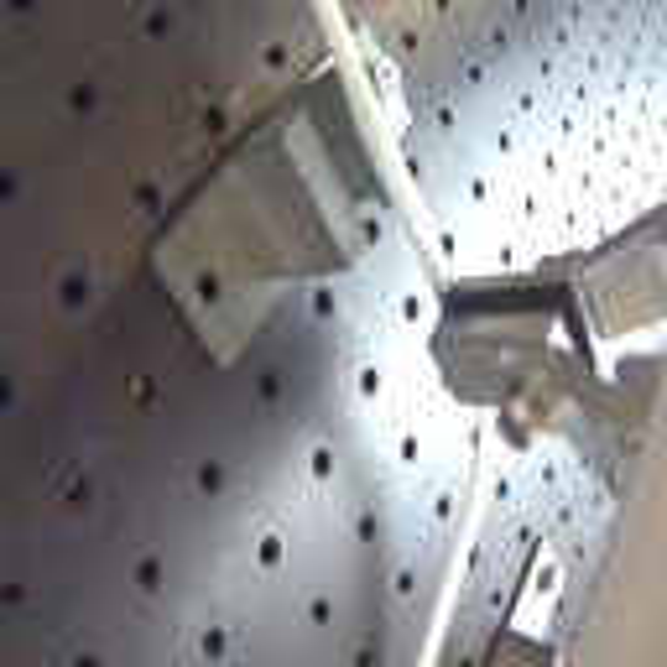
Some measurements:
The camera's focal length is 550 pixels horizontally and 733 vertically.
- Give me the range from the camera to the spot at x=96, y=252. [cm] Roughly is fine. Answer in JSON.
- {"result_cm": 12}
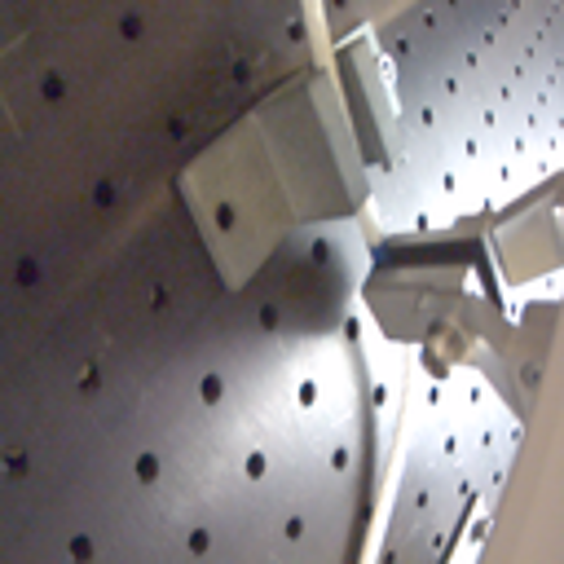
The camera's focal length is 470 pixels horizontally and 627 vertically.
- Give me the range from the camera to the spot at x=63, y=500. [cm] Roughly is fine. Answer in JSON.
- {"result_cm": 10}
